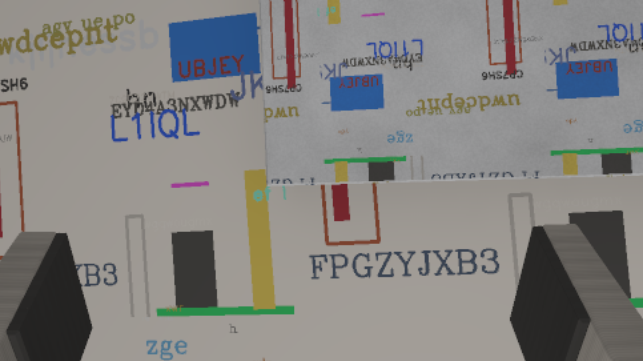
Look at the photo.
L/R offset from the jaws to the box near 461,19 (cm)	right 5.6
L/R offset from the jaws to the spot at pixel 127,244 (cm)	left 7.7
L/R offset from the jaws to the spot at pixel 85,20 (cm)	left 9.6
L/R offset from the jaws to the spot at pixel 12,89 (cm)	left 13.2
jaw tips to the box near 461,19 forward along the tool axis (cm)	11.8
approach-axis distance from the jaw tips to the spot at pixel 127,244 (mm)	118
